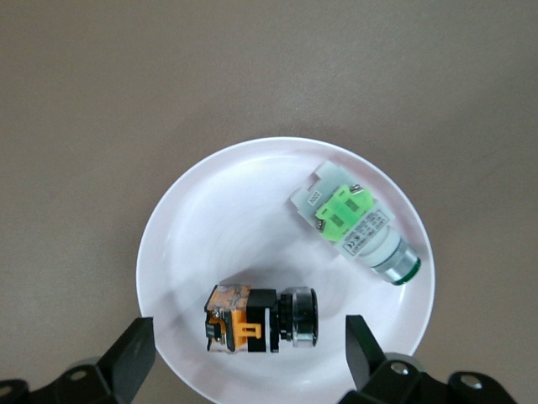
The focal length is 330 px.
To reach the green switch at (357, 223), how far do I go left or right, up or down, forward or back? No need to be exact.
=> 6cm right, 5cm up and 2cm forward in the hand's frame.
What is the depth gap between the gripper fingertips and the orange switch at (261, 319), along the approach direction only? No need to be exact.
=> I'd say 2cm.
